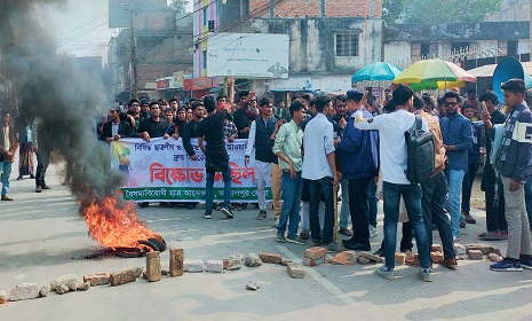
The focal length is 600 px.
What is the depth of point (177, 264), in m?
6.590
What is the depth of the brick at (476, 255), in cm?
727.3
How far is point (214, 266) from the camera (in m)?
6.789
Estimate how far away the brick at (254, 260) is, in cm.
701.4
